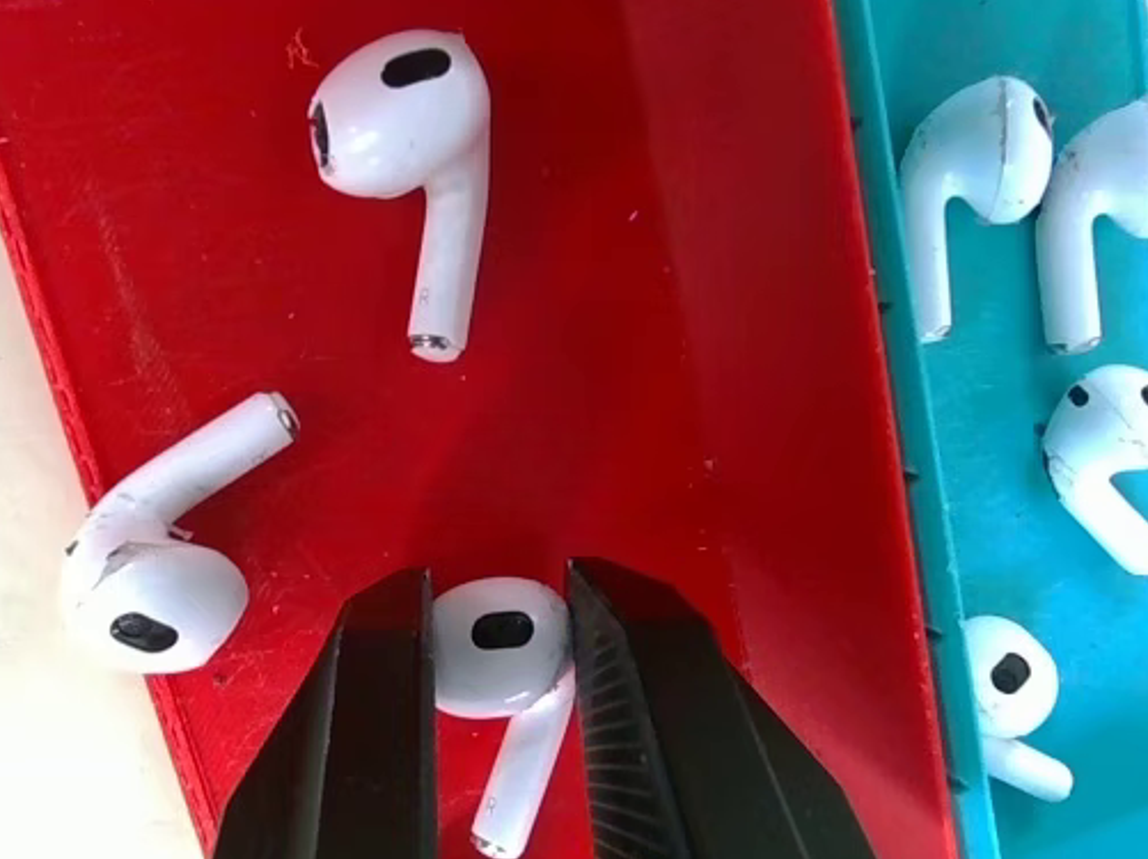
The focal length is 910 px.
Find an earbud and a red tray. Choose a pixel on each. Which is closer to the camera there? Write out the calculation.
Earbud: at (152, 599), depth ≈ 8.5 cm
Red tray: at (665, 406), depth ≈ 11.1 cm
Compare the depths: 8.5 < 11.1
Answer: earbud
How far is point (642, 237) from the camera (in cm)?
10.6
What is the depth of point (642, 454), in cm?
11.1
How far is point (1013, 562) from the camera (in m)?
0.126
